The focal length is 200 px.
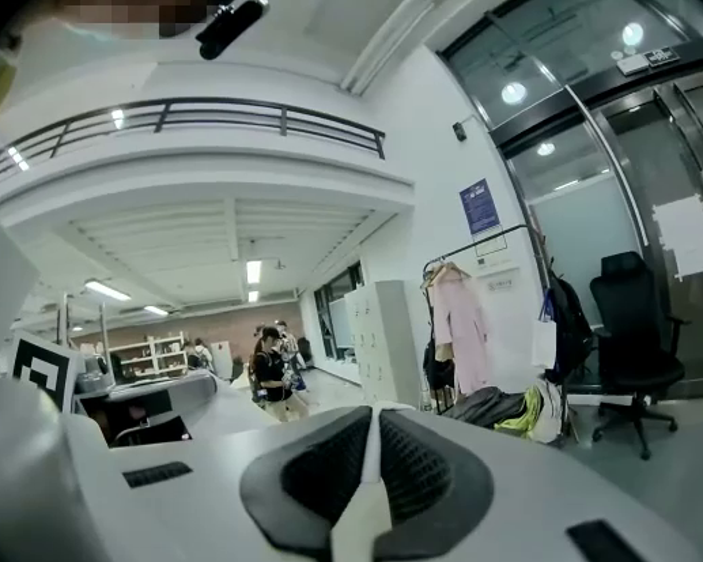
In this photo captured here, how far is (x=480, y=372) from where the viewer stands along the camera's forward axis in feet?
4.58

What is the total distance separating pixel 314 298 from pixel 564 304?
4.62 metres

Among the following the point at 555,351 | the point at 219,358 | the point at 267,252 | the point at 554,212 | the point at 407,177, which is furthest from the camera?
the point at 219,358

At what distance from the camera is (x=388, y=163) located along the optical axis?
2.19 m

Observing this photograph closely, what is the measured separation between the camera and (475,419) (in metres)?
1.12

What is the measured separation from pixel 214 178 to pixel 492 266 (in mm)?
2413

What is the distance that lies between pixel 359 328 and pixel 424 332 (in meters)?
0.91

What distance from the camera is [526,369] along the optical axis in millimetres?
1297

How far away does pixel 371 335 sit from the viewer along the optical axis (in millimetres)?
2556

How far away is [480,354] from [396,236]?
1807mm

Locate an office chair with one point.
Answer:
(632, 342)

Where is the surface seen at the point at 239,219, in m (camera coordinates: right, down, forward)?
(-1.405, -0.784, 2.446)

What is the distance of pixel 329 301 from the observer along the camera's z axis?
4722mm

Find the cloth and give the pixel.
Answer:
(365, 498)

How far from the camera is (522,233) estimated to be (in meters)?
1.35

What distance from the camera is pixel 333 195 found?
1.97 metres

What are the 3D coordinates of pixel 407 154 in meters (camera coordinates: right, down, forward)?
(0.678, -1.641, 2.399)

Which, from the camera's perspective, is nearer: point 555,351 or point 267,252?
point 555,351

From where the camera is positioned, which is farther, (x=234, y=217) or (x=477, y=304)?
(x=234, y=217)
